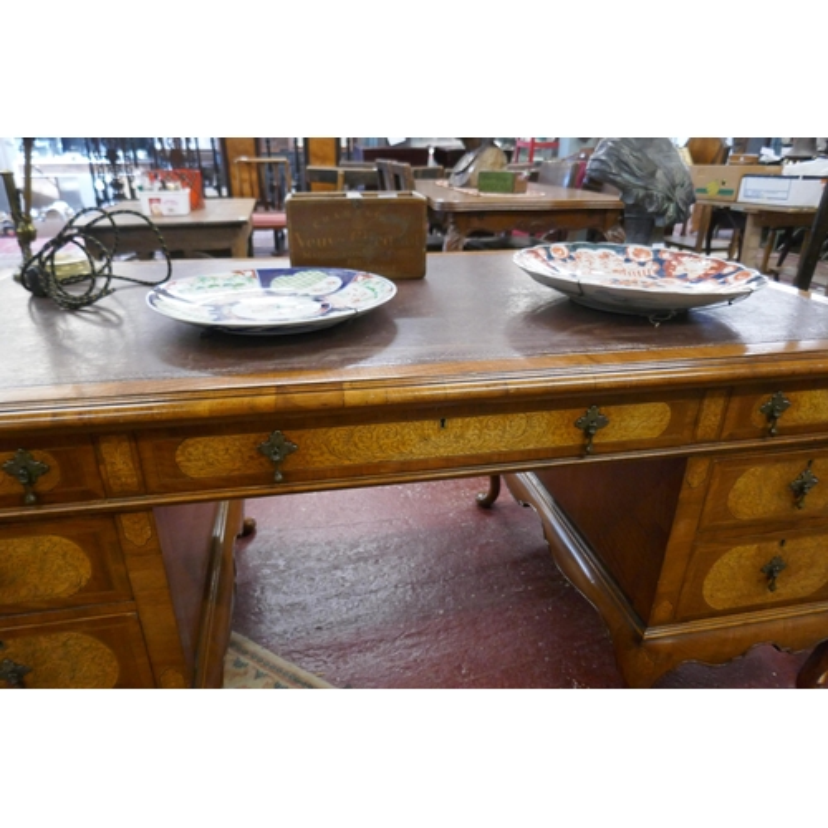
The decorative plate @ (640, 279), length end to end, in inches? Round it.
Estimated 15 inches.

Compute the real length of the desk drawer @ (403, 444). (in inches) Round it.
I make the desk drawer @ (403, 444) about 27 inches.

Which object, the desk drawer @ (403, 444) or the decorative plate @ (640, 279), has more distance to the camera?
The decorative plate, it's more distant.

